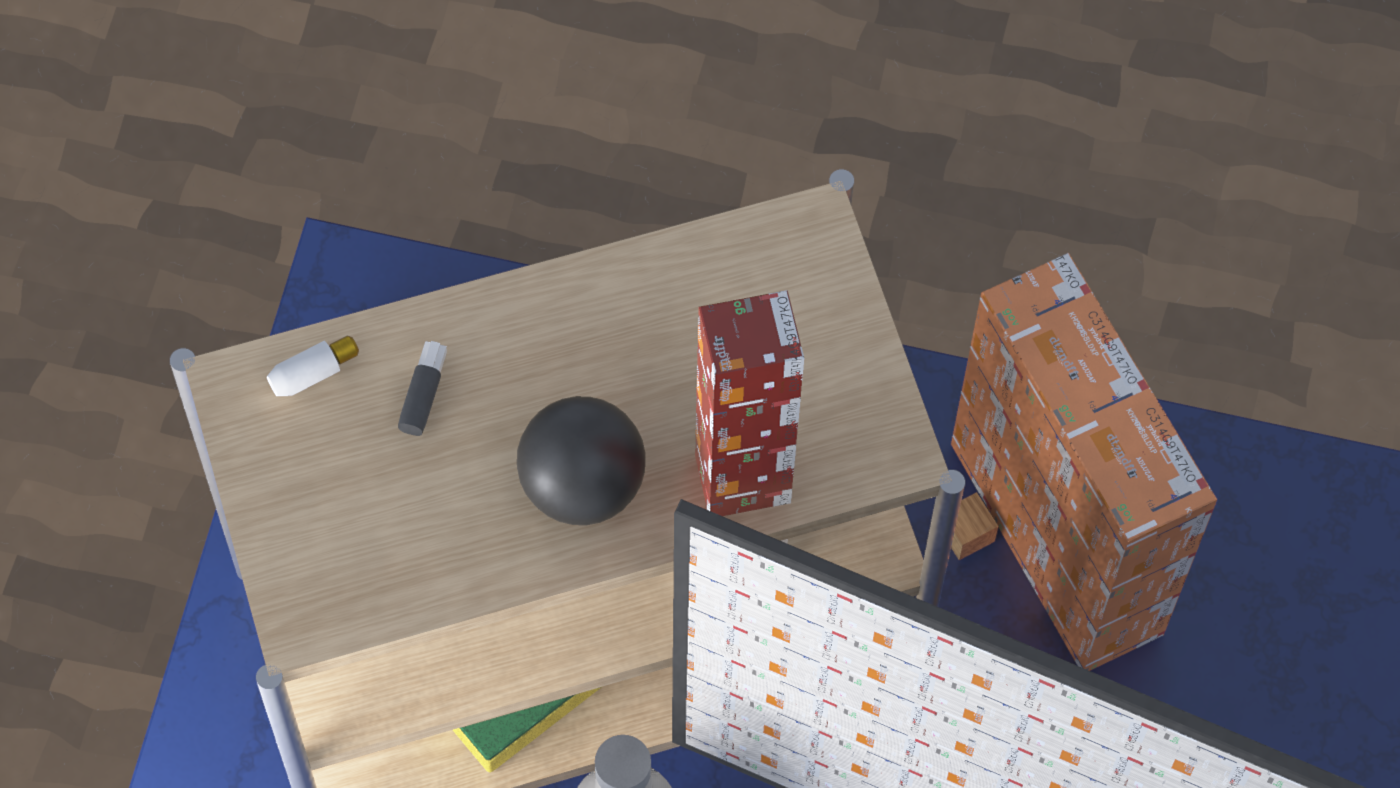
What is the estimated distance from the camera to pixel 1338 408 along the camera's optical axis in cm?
313.5

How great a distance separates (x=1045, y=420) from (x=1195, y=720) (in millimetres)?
354

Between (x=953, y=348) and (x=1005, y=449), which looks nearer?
(x=1005, y=449)

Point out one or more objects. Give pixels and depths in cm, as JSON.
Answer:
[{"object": "plug", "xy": [422, 389], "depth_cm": 180.5}, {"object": "box", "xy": [1078, 463], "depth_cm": 191.4}]

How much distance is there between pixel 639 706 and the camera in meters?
2.066

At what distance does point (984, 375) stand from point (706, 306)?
16.31 inches

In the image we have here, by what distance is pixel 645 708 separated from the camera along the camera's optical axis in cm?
206.5

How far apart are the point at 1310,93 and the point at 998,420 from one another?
1338 millimetres

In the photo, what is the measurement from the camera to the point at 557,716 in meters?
2.051

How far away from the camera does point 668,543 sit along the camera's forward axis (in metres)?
1.787

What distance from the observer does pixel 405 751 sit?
2.053 meters

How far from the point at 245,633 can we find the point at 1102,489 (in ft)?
1.793

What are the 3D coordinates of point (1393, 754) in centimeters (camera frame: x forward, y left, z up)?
(207.4, -42.0, -21.8)

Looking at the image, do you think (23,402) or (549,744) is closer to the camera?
(549,744)

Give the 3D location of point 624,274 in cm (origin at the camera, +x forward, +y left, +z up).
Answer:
(184.9, 4.1, 6.4)

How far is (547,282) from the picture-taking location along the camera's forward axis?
1847 millimetres

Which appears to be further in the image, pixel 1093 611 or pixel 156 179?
pixel 156 179

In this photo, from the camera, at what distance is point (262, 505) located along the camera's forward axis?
1793 millimetres
